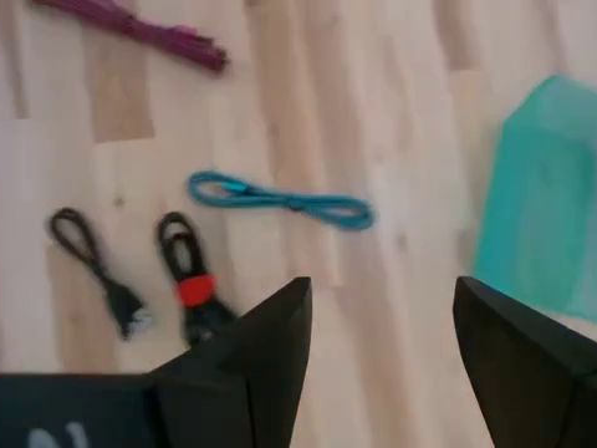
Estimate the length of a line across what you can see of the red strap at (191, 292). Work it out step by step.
Actual size: about 2.6 cm
Opposite edges: (179, 297), (214, 285)
Size in the image = sqrt((214 - 179)^2 + (297 - 285)^2) = 37 px
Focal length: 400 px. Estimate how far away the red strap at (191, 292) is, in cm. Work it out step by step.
Depth = focal length * actual size / size in the image = 400 * 2.6 / 37 = 28.1 cm
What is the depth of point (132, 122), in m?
0.323
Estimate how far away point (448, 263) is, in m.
0.358
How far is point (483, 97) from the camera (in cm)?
38.1
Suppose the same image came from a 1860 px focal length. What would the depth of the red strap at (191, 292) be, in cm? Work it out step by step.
Depth = focal length * actual size / size in the image = 1860 * 2.6 / 37 = 130.7 cm
